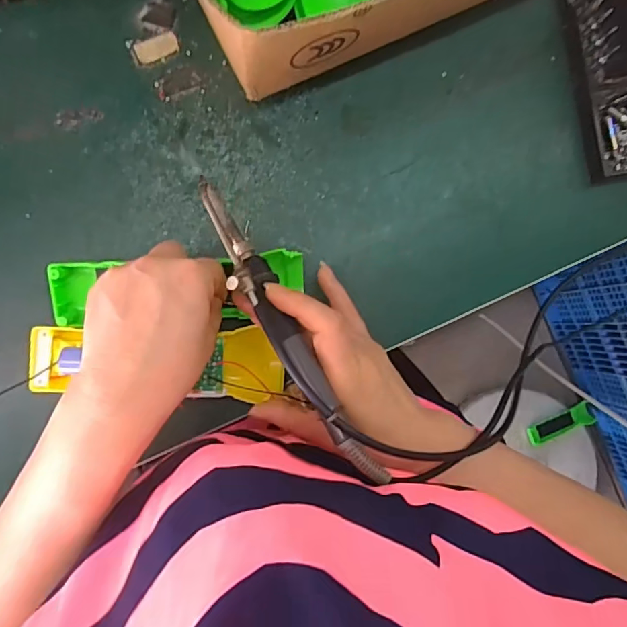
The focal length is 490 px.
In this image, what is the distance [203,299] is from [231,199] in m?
0.116

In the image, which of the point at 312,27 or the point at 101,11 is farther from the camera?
the point at 101,11

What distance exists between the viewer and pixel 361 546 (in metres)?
0.180

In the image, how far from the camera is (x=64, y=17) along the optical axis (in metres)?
0.347

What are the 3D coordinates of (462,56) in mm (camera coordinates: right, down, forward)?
(113, -195, 366)

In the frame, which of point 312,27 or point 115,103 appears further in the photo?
point 115,103

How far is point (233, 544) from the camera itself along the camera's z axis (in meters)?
0.177

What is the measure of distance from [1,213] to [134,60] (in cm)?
13.9

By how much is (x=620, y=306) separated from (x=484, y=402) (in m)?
0.347

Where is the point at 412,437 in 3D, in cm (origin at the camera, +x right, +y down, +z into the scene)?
(5.8, 7.2, 28.5)

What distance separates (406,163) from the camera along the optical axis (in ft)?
1.192

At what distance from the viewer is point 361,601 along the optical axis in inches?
6.53

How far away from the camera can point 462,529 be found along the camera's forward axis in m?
0.215

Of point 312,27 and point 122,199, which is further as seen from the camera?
point 122,199

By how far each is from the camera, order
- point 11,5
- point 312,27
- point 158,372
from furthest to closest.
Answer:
point 11,5, point 312,27, point 158,372

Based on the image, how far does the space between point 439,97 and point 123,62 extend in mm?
228

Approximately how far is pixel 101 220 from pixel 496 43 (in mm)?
320

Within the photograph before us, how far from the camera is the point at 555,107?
371 mm

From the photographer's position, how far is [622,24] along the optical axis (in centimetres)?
32.4

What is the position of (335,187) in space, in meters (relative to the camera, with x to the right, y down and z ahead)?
(0.016, -0.092, 0.358)

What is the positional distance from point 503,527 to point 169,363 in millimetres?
175

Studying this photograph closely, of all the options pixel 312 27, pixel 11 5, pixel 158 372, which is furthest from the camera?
pixel 11 5

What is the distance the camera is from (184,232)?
0.350 metres
